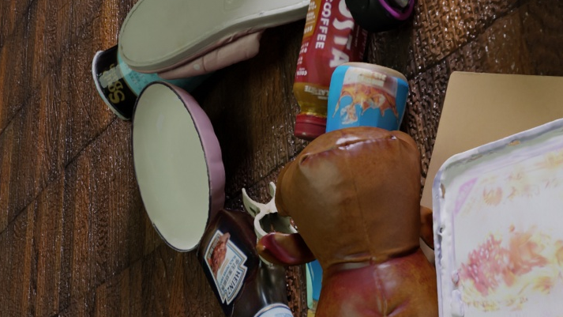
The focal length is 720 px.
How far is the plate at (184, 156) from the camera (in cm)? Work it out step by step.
Edge pixels: (162, 81), (193, 250)
Physical size: about 19.3 cm
Size in pixels = sqrt((193 - 162)^2 + (250 - 81)^2) = 172 px
Distance = focal length * physical size / size in pixels = 720 * 19.3 / 172 = 80.8 cm
